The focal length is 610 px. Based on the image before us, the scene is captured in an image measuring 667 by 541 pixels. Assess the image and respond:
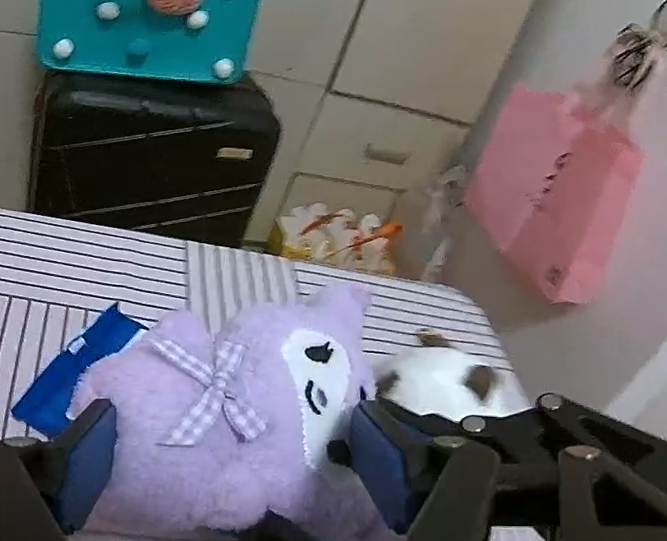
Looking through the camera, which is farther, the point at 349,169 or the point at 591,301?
the point at 349,169

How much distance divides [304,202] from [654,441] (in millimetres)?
1116

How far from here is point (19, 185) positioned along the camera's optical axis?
100.7cm

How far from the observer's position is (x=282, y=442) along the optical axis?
143 millimetres

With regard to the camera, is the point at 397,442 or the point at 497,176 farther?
the point at 497,176

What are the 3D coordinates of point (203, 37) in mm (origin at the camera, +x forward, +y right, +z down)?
(774, -168, -316)

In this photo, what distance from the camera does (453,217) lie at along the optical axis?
1229 mm

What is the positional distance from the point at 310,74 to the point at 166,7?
389 millimetres

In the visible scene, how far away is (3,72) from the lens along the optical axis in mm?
857

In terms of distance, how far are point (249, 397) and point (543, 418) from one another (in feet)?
0.30

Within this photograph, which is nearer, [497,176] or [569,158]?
[569,158]

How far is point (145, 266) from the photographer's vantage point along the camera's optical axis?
1.103ft

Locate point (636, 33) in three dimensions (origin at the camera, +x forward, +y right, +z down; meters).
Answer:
(0.805, 0.475, -0.352)

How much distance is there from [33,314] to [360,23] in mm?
888

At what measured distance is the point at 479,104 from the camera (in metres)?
1.20

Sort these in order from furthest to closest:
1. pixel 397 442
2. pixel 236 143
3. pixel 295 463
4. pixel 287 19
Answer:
pixel 287 19
pixel 236 143
pixel 295 463
pixel 397 442

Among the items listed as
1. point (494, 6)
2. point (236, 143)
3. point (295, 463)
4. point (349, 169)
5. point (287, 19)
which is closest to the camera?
point (295, 463)

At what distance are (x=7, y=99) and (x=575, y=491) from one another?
103.9 cm

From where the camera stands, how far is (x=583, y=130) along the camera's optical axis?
0.88 meters

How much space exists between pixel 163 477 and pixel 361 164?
1.13 metres

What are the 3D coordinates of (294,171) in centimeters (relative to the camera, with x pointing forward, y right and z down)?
(118.7, -7.4, -19.2)

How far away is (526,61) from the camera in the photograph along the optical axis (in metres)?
1.11

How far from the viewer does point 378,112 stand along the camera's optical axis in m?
1.15
